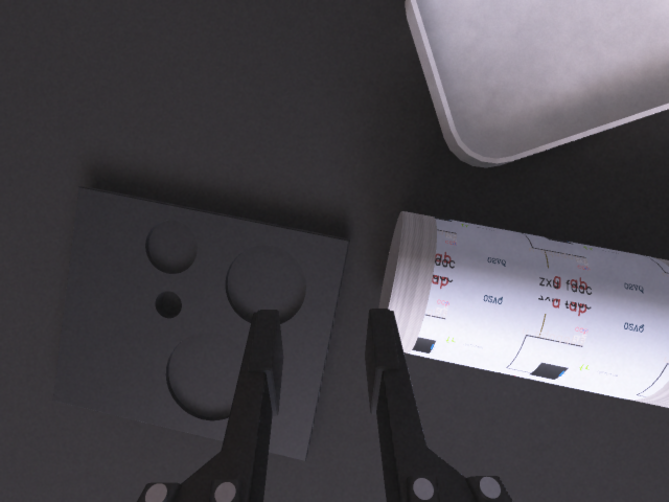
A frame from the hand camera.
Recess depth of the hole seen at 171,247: 0.3 cm
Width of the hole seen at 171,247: 3.1 cm
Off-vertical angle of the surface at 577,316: 82 deg
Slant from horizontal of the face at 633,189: 0 deg
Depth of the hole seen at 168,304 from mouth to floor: 0.8 cm
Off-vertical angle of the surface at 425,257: 61 deg
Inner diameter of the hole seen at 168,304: 1.6 cm
